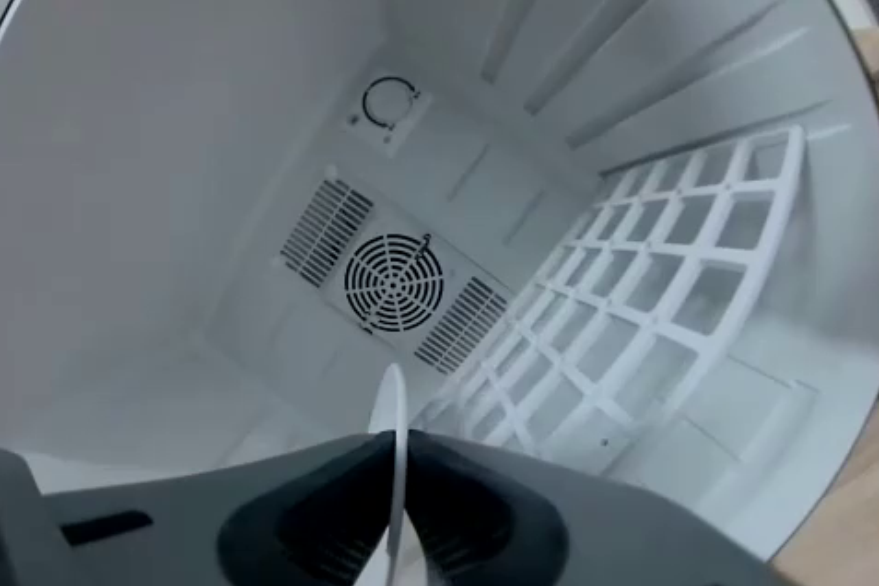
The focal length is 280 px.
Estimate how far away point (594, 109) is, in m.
0.135
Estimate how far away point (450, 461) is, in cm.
7.8
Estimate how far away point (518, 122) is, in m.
0.191
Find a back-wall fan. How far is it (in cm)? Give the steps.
Position in the image: (393, 284)
Endpoints: (343, 283), (443, 283)
Apparent span = 443 - 343 = 100 px
Real span ~ 8.3 cm
Distance = focal length * real span / apparent span = 280 * 8.3 / 100 = 23.2 cm
